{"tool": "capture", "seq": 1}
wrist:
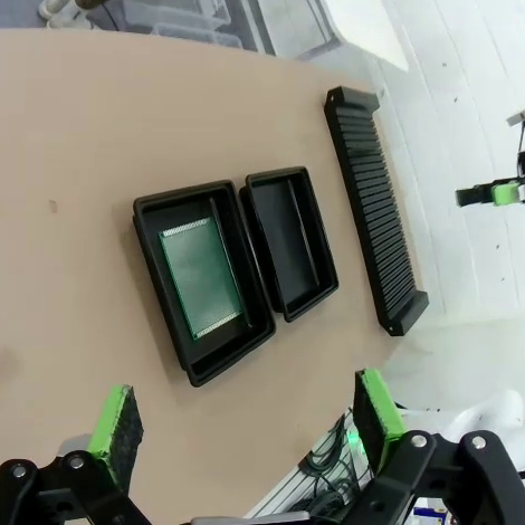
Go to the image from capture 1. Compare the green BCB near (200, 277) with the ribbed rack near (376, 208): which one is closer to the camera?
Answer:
It looks like the green BCB is nearer.
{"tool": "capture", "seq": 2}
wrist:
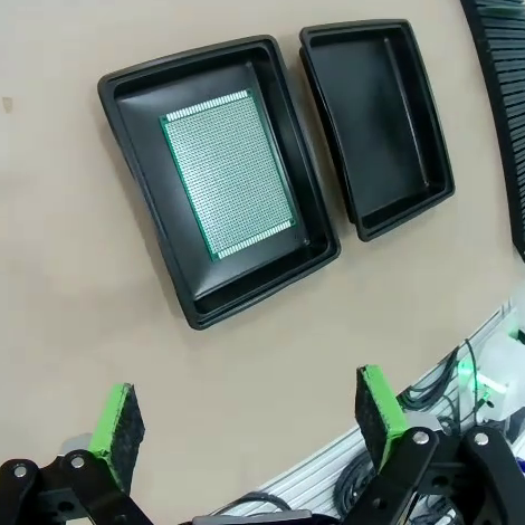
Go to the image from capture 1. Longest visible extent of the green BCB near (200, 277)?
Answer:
It's about 12 cm long.
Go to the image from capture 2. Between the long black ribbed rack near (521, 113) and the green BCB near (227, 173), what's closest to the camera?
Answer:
Closer: the green BCB
